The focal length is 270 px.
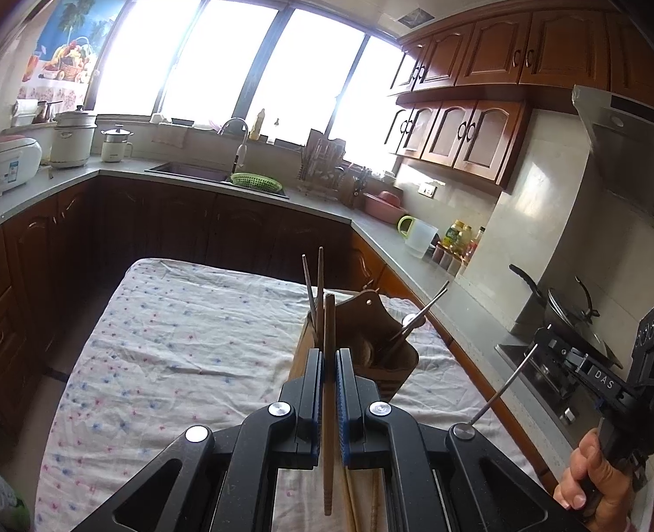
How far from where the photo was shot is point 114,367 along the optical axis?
274 millimetres

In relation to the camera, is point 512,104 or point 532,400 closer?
point 532,400

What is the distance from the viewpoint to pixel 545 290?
2.341ft

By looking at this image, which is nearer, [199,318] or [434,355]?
[199,318]

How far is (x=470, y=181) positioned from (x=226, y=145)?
147.9 centimetres

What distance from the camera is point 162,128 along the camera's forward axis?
4.530ft

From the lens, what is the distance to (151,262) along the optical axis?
0.532m

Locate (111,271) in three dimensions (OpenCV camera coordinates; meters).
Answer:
(-1.235, 0.002, 1.175)

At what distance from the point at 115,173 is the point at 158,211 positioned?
33.5 cm

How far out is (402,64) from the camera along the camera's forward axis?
1.519 metres

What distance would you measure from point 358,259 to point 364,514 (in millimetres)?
1130

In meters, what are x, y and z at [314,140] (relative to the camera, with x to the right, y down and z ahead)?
(-0.078, -0.805, 1.585)

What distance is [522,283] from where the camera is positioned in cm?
77.4

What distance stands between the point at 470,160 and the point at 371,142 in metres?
1.095

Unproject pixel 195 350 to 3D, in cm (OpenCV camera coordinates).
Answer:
(-20.8, 13.0, 37.3)

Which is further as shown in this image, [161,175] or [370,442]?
[161,175]

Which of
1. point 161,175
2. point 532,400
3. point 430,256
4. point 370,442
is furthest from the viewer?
point 430,256

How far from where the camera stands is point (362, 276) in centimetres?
122.0

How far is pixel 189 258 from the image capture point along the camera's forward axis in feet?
4.282

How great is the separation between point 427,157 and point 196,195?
1228mm

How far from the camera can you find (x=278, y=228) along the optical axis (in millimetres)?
1377

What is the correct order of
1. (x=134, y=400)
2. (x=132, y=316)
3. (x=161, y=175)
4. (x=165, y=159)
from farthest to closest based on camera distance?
(x=165, y=159) → (x=161, y=175) → (x=132, y=316) → (x=134, y=400)

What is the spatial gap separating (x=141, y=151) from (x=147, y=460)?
189.1 centimetres
